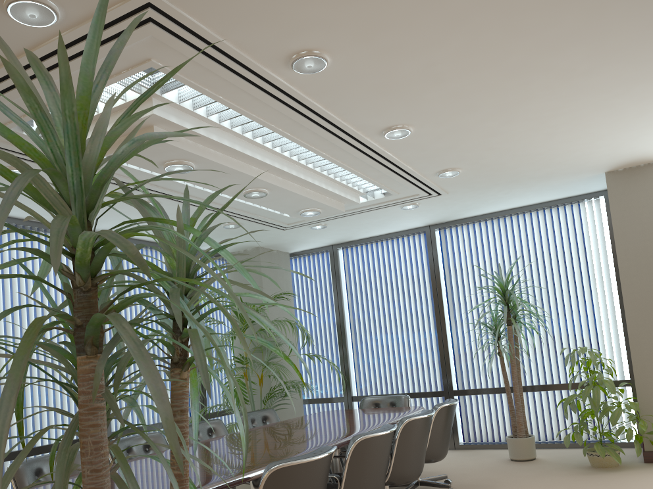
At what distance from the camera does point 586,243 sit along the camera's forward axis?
715 centimetres

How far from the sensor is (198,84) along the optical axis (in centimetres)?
355

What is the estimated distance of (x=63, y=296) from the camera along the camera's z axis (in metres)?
6.27

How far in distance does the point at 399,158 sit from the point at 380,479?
274 cm

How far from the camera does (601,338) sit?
22.6ft

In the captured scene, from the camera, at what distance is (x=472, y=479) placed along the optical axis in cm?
567

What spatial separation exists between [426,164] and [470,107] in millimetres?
1201

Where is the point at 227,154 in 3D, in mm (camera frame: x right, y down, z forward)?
(-737, -662, 4421)

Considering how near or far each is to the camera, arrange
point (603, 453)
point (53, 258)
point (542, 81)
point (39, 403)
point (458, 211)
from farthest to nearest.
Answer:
point (458, 211)
point (39, 403)
point (603, 453)
point (542, 81)
point (53, 258)

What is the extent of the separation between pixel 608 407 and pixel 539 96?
328 cm

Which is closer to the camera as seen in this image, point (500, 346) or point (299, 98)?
point (299, 98)

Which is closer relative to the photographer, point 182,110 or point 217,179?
point 182,110

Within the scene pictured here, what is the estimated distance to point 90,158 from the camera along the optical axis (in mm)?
1036

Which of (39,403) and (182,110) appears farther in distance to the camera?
(39,403)

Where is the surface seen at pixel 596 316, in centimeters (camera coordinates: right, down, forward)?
(327, 87, 698)

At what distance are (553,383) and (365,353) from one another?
2582 mm

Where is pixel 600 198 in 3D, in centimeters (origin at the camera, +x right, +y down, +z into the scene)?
(334, -55, 716)

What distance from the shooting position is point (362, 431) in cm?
457

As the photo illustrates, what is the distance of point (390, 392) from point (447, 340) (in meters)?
1.14

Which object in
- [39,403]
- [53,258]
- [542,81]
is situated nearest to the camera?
[53,258]

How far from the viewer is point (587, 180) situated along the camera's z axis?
256 inches

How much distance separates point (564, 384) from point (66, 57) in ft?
23.5

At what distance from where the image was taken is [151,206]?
1.16 m
